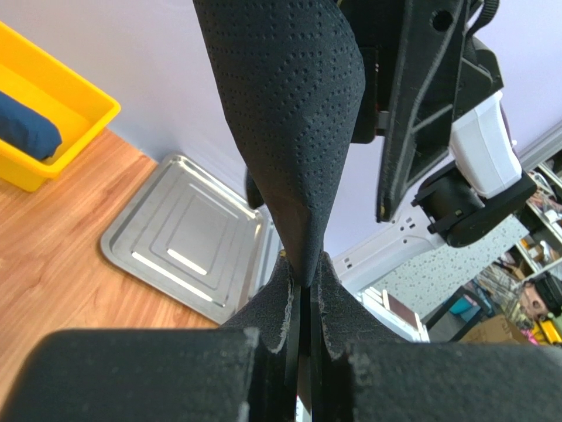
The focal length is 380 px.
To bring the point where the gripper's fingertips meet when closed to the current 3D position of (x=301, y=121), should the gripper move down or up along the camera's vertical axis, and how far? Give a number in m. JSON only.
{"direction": "up", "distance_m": 0.041}

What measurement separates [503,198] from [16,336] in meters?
0.566

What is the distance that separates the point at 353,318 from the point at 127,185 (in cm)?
65.9

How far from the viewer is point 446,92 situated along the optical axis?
176 millimetres

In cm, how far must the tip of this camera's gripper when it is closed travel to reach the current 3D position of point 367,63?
10.6

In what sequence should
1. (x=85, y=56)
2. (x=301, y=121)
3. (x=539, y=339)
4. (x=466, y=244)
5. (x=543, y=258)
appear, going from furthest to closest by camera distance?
(x=543, y=258)
(x=539, y=339)
(x=85, y=56)
(x=466, y=244)
(x=301, y=121)

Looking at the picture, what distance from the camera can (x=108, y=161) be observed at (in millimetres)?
680

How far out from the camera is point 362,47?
183 mm

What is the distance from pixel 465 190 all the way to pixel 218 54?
462 mm

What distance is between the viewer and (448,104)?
0.586 feet

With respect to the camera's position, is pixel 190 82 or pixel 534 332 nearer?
pixel 190 82

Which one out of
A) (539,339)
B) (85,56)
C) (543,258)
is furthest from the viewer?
(543,258)

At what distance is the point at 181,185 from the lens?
77.4 cm

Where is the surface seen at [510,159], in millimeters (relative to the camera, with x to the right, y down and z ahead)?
(255, -57, 403)

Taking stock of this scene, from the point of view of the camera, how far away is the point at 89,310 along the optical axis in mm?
487

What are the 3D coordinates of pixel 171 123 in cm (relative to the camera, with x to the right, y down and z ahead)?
(-22.0, -17.7, 78.9)

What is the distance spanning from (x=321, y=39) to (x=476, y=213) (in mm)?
443

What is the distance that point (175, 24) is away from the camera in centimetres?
67.8

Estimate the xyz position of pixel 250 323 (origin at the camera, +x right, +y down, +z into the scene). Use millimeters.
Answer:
(-6, 23, 80)

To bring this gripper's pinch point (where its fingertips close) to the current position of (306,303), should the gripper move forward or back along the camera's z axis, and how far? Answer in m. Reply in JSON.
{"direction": "back", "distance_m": 0.051}

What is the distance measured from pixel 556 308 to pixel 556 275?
51.8cm

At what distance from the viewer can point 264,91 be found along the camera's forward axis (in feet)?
0.281

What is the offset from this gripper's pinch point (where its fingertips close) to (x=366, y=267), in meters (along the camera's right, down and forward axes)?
(0.111, 0.060, 0.384)

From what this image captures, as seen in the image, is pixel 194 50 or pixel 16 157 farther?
pixel 194 50

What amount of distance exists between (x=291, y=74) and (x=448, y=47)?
11.5 cm

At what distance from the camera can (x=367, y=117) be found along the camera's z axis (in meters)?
0.199

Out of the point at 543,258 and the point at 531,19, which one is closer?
the point at 531,19
